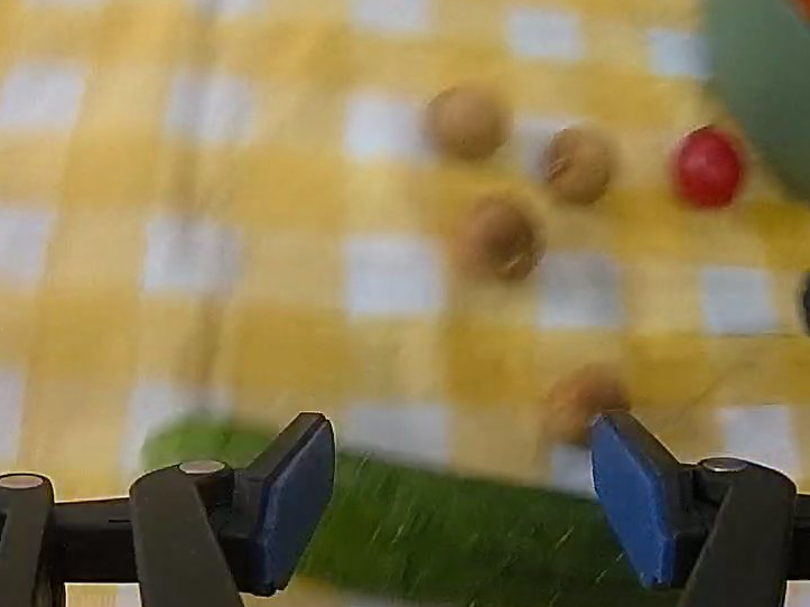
Prompt: camera to the red cherry tomato distance pls
Give it in cm. Return JSON.
Response: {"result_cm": 29.6}

Prompt: Which is at less depth: the green bowl or the green cucumber? Return JSON.
Response: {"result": "green cucumber"}

Prompt: Please work out how wide the red cherry tomato is. Give it in cm. Return JSON.
Response: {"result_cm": 2.6}

